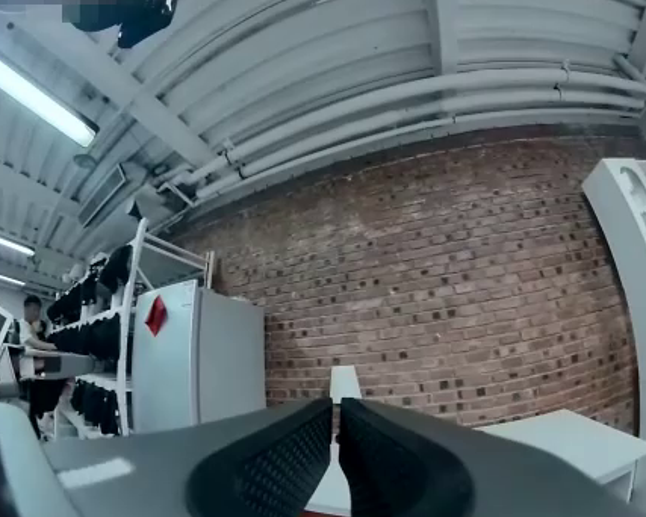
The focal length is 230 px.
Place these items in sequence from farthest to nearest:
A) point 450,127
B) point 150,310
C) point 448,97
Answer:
point 450,127
point 448,97
point 150,310

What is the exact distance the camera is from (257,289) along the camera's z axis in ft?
5.092

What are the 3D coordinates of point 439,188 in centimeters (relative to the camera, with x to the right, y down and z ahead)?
(70.6, -44.6, 129.2)

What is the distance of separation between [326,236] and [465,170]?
3.252 feet

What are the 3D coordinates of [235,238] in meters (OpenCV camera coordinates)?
(-0.716, -0.174, 1.828)

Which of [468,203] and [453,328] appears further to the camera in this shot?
[468,203]

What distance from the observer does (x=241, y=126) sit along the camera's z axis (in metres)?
1.715

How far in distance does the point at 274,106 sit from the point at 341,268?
133.0 cm

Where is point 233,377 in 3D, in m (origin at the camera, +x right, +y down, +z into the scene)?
(-0.451, 0.578, 1.007)

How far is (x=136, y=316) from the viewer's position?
1047mm

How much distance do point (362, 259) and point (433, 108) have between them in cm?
103.9

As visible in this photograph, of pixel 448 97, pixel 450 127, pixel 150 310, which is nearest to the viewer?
pixel 150 310

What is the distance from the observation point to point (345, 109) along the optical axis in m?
1.251

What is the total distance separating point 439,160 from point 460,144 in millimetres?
218

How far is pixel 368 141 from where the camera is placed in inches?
56.19

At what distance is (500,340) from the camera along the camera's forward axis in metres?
0.890

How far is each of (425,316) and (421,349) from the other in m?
0.173

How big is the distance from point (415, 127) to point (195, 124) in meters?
1.652

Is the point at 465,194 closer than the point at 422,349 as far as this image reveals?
No

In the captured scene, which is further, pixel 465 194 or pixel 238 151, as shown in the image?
pixel 238 151

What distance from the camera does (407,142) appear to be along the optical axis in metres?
1.503

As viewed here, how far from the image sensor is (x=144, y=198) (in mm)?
1828

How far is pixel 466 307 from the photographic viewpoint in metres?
1.012
